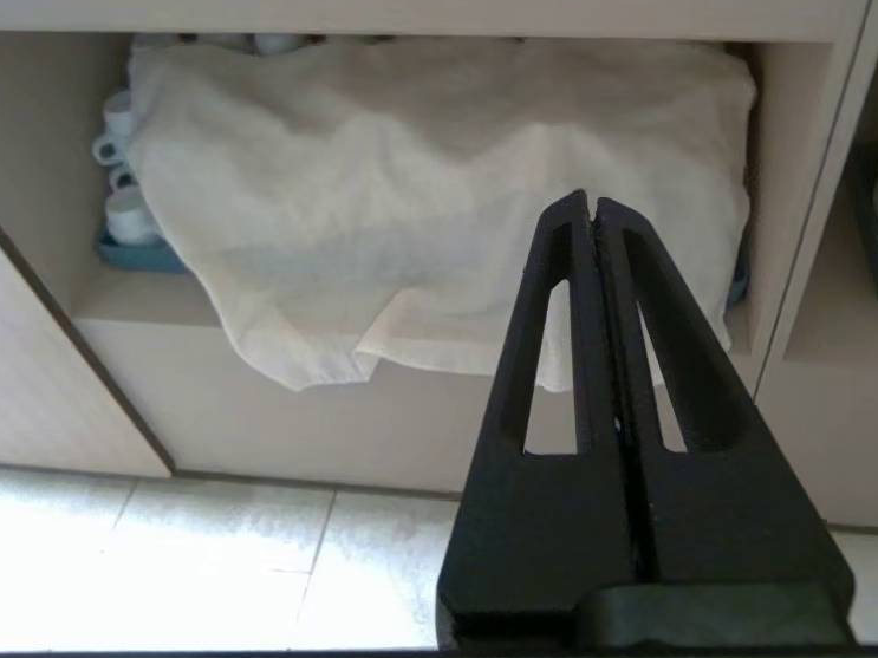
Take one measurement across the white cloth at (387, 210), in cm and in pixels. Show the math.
Real size: about 66.4 cm
Endpoints: (158, 221), (745, 193)
Size in pixels = sqrt((745 - 158)^2 + (221 - 193)^2) = 588 px
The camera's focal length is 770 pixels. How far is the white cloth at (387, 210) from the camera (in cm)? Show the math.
Distance = focal length * real size / size in pixels = 770 * 66.4 / 588 = 87.0 cm
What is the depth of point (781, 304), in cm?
77.8
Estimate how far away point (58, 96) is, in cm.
88.9
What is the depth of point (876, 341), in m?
0.857
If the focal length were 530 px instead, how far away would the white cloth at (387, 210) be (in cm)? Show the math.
Distance = focal length * real size / size in pixels = 530 * 66.4 / 588 = 59.9 cm
